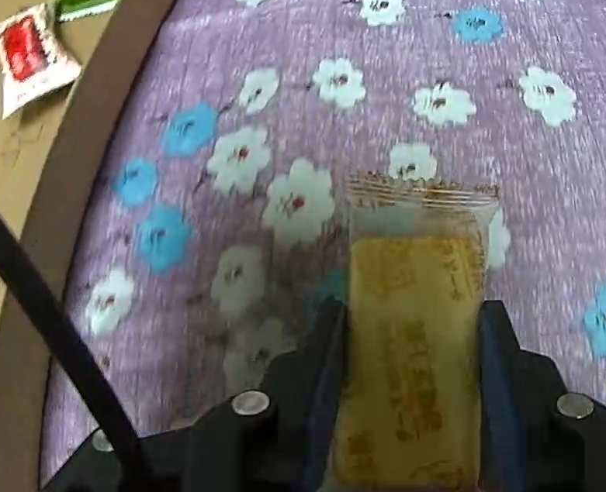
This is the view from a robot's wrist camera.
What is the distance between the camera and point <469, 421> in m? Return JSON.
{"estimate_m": 0.102}
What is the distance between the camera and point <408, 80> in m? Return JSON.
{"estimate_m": 0.158}
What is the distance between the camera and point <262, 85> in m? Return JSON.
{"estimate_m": 0.164}
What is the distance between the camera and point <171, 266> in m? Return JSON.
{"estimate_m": 0.144}
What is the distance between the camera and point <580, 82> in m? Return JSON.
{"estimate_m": 0.151}
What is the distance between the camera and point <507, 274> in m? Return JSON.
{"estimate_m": 0.129}
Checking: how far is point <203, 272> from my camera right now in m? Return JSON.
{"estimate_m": 0.141}
